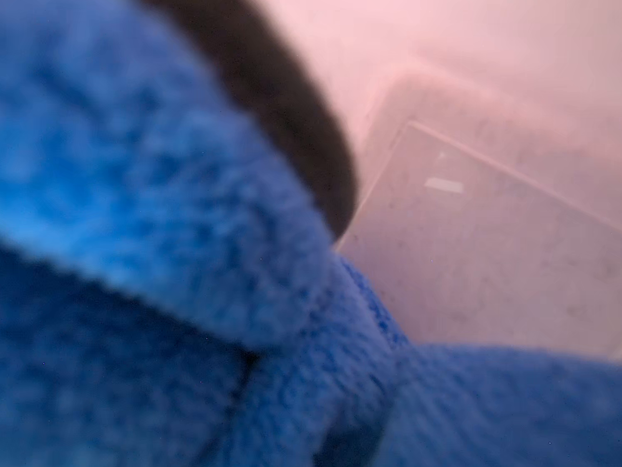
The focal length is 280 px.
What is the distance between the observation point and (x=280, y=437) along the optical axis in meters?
0.053

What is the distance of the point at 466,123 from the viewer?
6.2cm

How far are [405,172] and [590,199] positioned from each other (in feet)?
0.108

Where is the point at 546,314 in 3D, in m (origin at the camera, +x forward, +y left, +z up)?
(0.066, -0.051, -0.016)

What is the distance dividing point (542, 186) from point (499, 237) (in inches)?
0.47

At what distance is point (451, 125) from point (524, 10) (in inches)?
0.76

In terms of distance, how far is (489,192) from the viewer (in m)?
0.064

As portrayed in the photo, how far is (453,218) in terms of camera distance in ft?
0.225

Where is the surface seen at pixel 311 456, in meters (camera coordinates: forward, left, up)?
(0.054, 0.000, -0.040)

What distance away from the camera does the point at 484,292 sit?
7.0cm

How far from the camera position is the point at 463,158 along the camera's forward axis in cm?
6.4

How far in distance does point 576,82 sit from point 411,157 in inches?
1.11

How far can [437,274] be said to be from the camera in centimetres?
7.4

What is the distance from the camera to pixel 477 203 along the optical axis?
0.065m

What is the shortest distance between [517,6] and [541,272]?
4.7 cm

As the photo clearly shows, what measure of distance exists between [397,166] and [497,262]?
0.030 m

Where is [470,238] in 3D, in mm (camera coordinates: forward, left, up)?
(68, -36, -1)

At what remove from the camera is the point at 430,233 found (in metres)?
0.072
